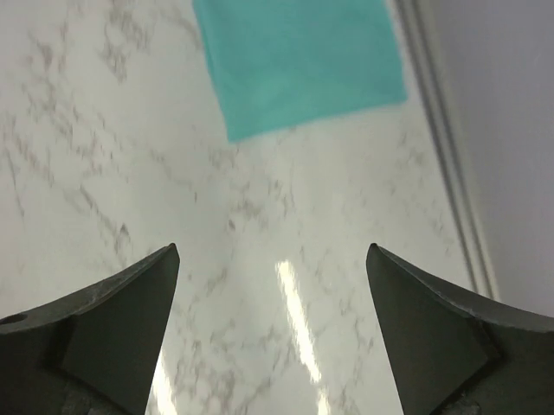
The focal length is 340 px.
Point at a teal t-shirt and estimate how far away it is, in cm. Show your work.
Position in the image: (299, 60)
Endpoints: (208, 72), (392, 29)
Size in pixels = sqrt((392 - 208)^2 + (72 - 29)^2) = 189 px
True size ≈ 25.0 cm
Depth = focal length * true size / size in pixels = 340 * 25.0 / 189 = 45.0 cm
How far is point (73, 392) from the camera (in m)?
0.073
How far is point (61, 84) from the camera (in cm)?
41.1
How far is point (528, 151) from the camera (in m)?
0.370
